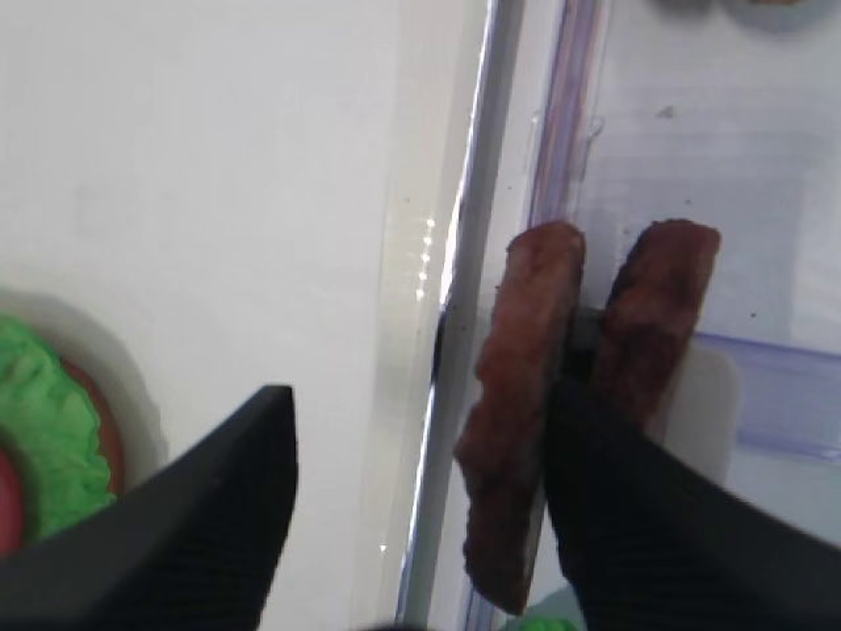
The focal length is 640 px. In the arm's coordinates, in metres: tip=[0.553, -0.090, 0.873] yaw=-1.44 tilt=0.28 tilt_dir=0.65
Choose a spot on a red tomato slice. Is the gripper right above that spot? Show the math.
Red tomato slice: pixel (9, 485)
Going straight down, the gripper lands at: (459, 335)
Offset right in the image ≈ -0.144 m
Offset up in the image ≈ -0.049 m
Image right, in the arm's axes = (cos(yaw), sin(yaw)) = (cos(-1.44), sin(-1.44)) = (0.130, -0.991)
Image up, in the arm's axes = (-sin(yaw), cos(yaw)) = (0.991, 0.130)
Move = offset right * image right + offset up * image up = -0.144 * (0.130, -0.991) + (-0.049) * (0.991, 0.130) = (-0.067, 0.136) m
Target = tip + move = (0.553, -0.090) + (-0.067, 0.136) = (0.486, 0.046) m
Length of the move = sqrt((-0.067)^2 + 0.136^2) = 0.152 m
Lined up (within 0.02 m)? 0.152 >= 0.02, so no
